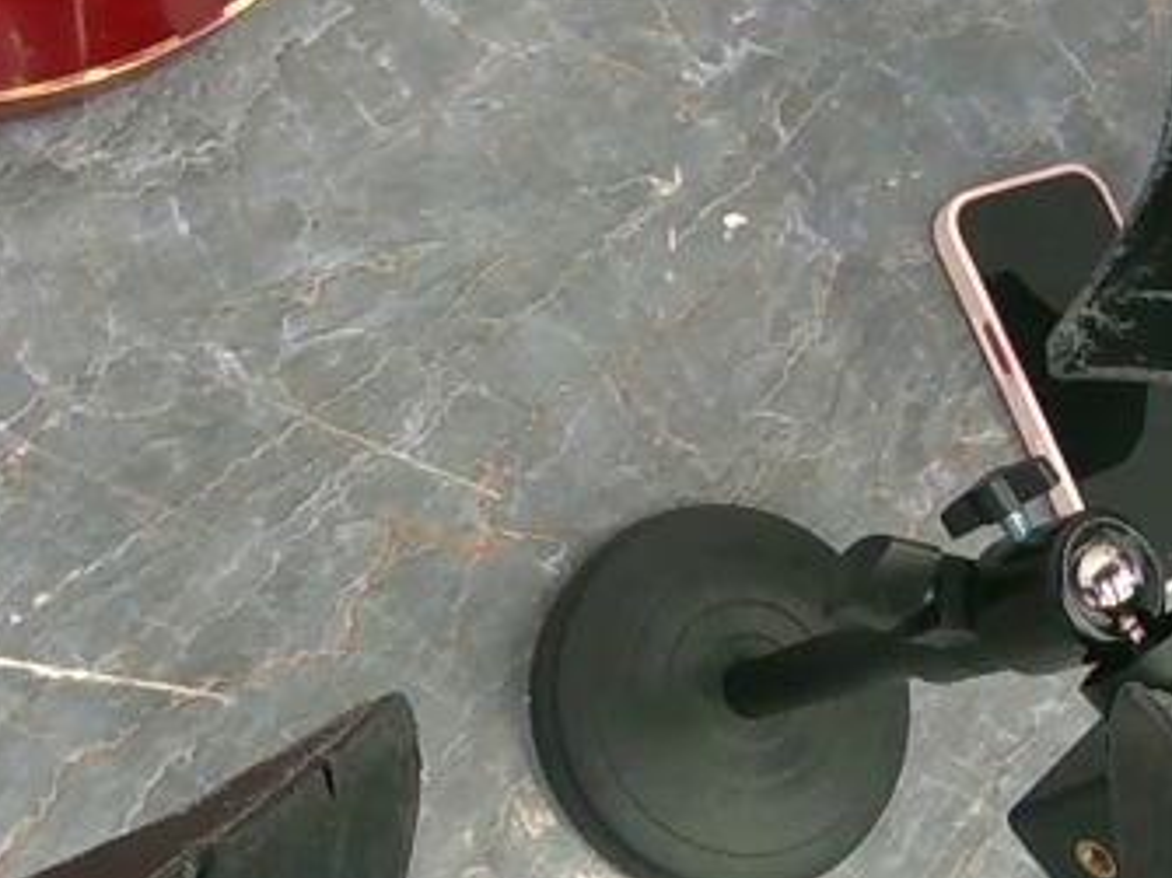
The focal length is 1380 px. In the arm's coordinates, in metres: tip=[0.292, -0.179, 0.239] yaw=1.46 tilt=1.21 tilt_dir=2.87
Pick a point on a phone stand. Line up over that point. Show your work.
Phone stand: at (729, 666)
Spot straight below the gripper: (421, 859)
Offset right in the image ≈ 0.078 m
Offset up in the image ≈ 0.054 m
Image right, in the arm's axes = (cos(yaw), sin(yaw)) = (cos(1.46), sin(1.46)) = (0.111, 0.994)
Image up, in the arm's axes = (-sin(yaw), cos(yaw)) = (-0.994, 0.111)
Move = offset right × image right + offset up × image up = 0.078 × (0.111, 0.994) + 0.054 × (-0.994, 0.111) = (-0.045, 0.084) m
New position = tip + move = (0.292, -0.179) + (-0.045, 0.084) = (0.247, -0.095) m
Length of the move = √((-0.045)² + 0.084²) = 0.095 m
Already lined up (within 0.02 m)? 0.095 ≥ 0.02, so no
